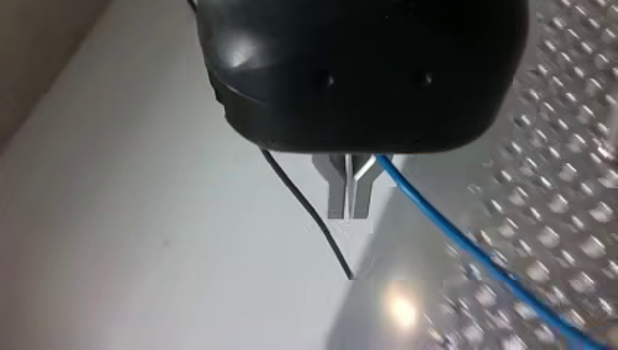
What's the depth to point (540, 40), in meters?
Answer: Roughly 0.292 m.
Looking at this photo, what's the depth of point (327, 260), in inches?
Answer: The depth is 11.0 in.
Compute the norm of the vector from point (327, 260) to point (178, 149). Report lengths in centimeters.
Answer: Looks like 19.0 cm.
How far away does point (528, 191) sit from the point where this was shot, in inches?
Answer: I'd say 9.7 in.
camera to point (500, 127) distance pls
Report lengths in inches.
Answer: 10.7 in, roughly.
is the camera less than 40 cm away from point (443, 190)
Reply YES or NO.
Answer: YES
